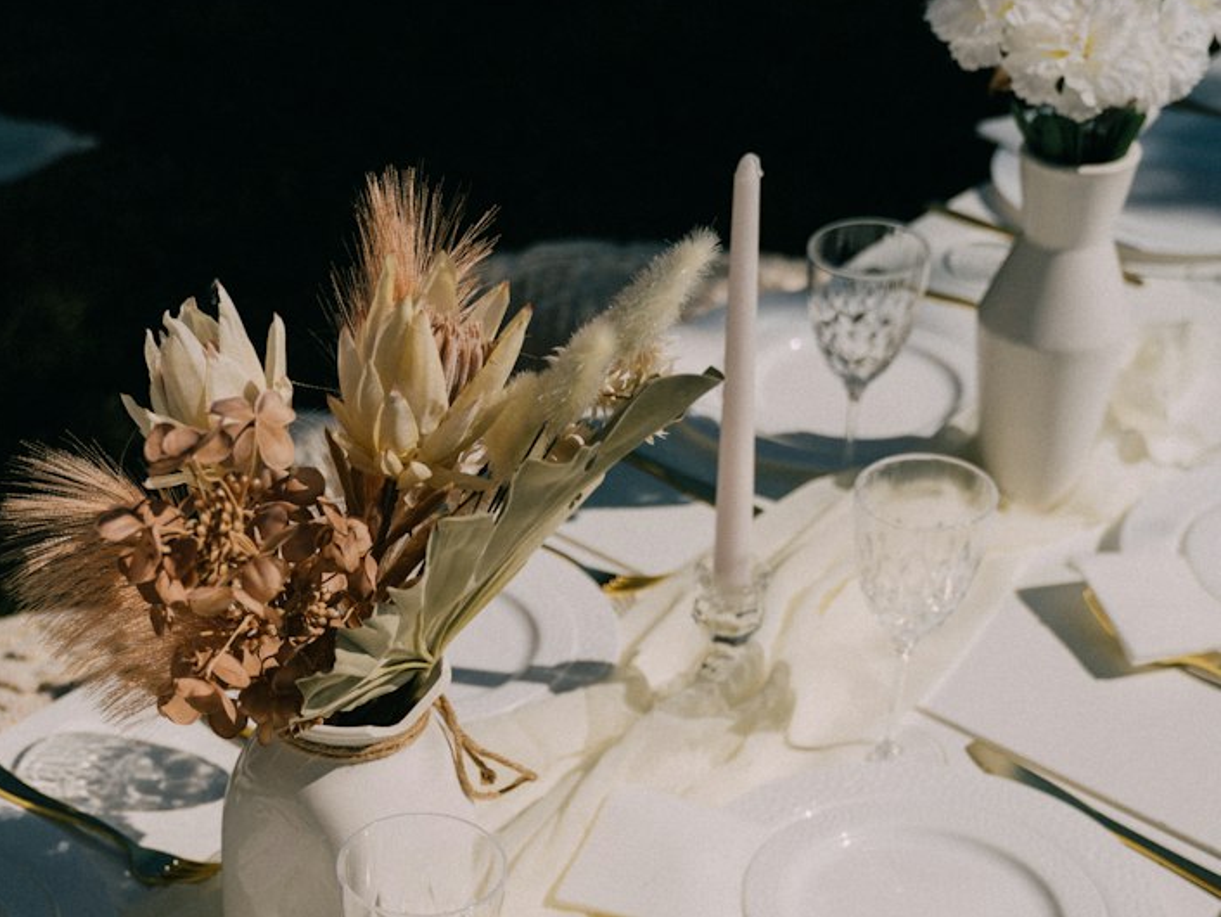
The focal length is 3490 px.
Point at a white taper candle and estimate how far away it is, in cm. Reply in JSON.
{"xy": [737, 379], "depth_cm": 190.8}
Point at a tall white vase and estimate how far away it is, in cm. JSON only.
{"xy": [1054, 331], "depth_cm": 216.5}
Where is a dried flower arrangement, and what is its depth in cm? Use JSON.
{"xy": [355, 528], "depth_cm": 164.4}
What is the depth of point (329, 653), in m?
1.68
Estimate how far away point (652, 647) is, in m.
2.06
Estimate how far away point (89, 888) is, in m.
1.91
